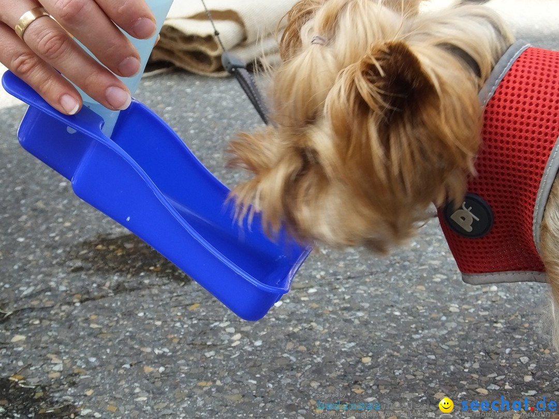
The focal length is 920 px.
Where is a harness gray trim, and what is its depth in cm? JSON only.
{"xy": [504, 278], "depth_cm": 57.8}
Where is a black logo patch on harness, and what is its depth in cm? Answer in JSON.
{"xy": [470, 217], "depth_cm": 55.1}
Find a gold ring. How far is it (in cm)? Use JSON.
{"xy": [29, 19], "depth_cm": 51.0}
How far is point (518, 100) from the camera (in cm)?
51.0
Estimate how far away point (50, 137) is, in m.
0.567
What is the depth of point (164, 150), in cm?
69.1
